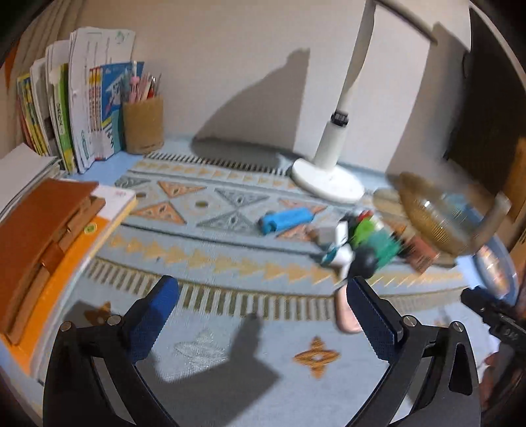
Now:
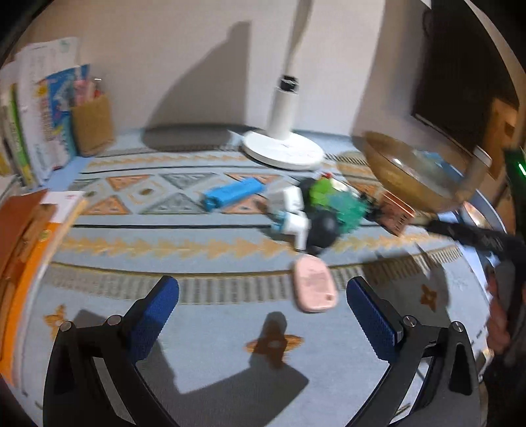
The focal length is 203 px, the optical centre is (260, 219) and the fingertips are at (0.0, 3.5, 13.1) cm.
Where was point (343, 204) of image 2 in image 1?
[379, 241]
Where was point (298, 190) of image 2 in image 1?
[346, 225]
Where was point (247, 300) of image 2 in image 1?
[298, 318]
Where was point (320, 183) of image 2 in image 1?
[365, 222]
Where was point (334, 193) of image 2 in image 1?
[373, 230]
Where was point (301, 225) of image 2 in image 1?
[347, 258]
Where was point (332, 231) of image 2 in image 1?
[371, 266]
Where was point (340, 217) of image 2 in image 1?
[377, 254]
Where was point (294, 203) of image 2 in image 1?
[342, 237]
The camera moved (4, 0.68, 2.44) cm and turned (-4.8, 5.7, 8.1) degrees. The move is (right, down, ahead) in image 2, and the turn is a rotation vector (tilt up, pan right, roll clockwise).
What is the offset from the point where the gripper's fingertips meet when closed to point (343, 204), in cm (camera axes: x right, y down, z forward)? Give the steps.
In image 1: (379, 241)
Lens distortion: too large to triangulate
Depth ≈ 22.9 cm
Right of the camera ≈ 9.9 cm
Down from the camera ≈ -1.8 cm
From the fingertips = (right, down, depth) − fingertips = (9.9, -1.8, 22.9) − (0.0, 3.5, 13.1) = (9.9, -5.3, 9.8) cm
Between the fingers? no
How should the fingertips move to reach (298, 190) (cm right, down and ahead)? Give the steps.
In image 1: (346, 225)
Lens distortion: too large to triangulate
Depth ≈ 22.5 cm
Right of the camera = (x − centre x) × depth ÷ focal length = (298 − 260) × 22.5 ÷ 203 = 4.2 cm
Down from the camera = (y − centre y) × depth ÷ focal length = (190 − 219) × 22.5 ÷ 203 = -3.2 cm
From the fingertips = (right, down, depth) − fingertips = (4.2, -3.2, 22.5) − (0.0, 3.5, 13.1) = (4.2, -6.7, 9.4) cm
Between the fingers? no
